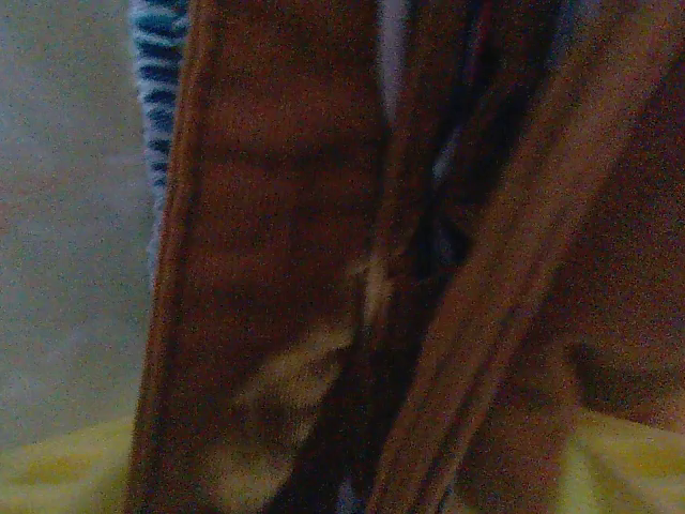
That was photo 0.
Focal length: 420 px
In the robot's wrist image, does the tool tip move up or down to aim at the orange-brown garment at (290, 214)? Up.
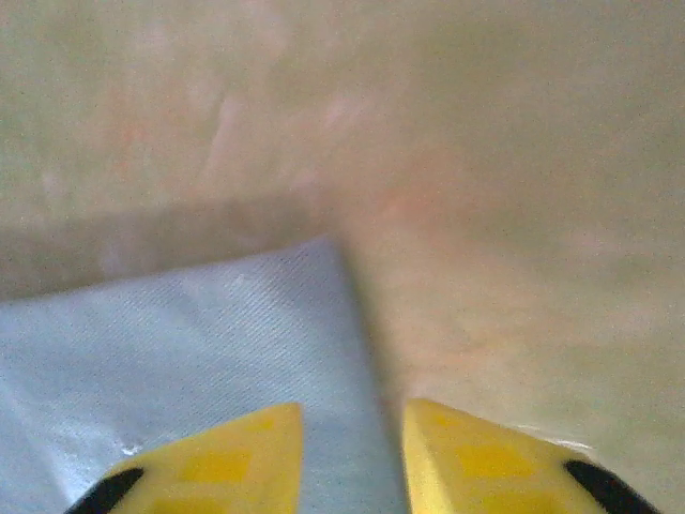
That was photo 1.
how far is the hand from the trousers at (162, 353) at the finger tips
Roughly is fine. Approximately 0.09 metres.
